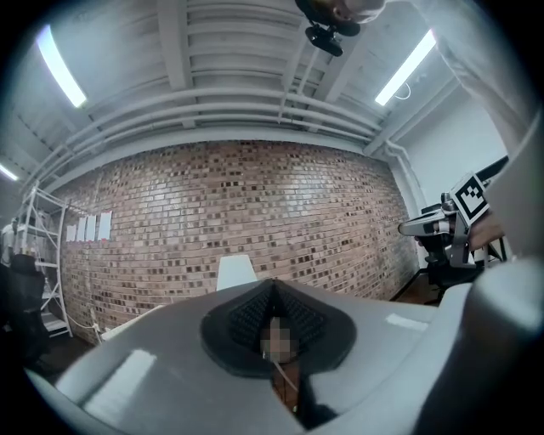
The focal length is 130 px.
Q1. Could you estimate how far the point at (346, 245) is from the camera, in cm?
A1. 123.8 cm or so.

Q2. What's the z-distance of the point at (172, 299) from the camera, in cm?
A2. It's roughly 76.1 cm from the lens.

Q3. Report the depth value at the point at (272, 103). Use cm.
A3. About 126.2 cm.

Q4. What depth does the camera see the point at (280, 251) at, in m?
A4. Maybe 1.077 m.

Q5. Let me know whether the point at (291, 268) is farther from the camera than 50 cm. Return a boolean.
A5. True

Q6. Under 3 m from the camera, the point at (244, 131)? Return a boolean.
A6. True

